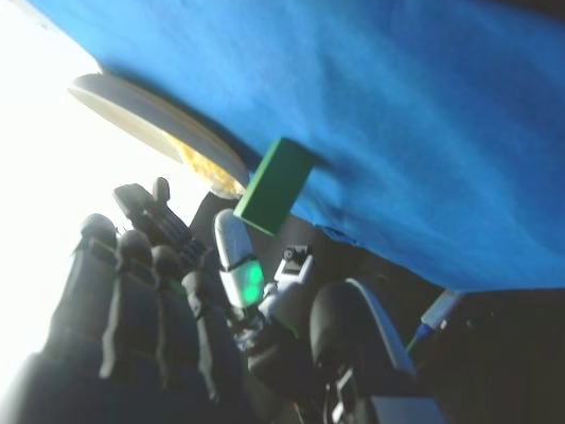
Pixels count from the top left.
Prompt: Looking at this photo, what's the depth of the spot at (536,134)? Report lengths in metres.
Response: Approximately 0.096 m.

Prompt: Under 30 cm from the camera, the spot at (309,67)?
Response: Yes.

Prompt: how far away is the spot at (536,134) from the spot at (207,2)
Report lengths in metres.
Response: Approximately 0.105 m.

